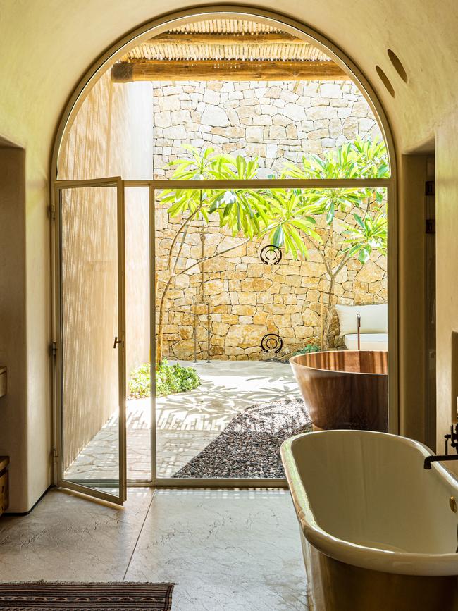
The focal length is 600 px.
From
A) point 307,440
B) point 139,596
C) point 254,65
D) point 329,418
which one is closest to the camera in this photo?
point 139,596

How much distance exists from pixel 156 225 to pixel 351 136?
1822 millimetres

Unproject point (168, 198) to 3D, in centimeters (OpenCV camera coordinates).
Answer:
(-41, -72, 402)

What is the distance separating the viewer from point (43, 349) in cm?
379

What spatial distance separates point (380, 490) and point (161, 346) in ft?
5.67

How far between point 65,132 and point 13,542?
257cm

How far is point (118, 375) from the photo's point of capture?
379cm

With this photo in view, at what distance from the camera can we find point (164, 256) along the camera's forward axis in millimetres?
4004

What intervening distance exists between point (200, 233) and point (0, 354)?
1464mm

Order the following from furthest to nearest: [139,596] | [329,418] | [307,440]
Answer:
[329,418] → [307,440] → [139,596]

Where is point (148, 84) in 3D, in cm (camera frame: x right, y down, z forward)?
(-81, -223, 606)

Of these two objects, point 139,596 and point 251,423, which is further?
point 251,423

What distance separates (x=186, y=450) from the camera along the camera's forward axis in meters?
4.10

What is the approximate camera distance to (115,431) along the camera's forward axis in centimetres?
383

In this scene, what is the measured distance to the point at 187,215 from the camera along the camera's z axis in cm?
402

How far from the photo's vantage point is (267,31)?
4.51 metres

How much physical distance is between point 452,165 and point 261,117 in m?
2.55

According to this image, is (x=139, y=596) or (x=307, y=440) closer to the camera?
(x=139, y=596)

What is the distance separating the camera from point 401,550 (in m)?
2.77

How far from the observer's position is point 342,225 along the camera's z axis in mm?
4039

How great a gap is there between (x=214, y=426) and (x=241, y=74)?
9.95ft

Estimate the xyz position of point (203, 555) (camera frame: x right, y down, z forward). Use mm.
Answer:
(-127, 1237, 2971)
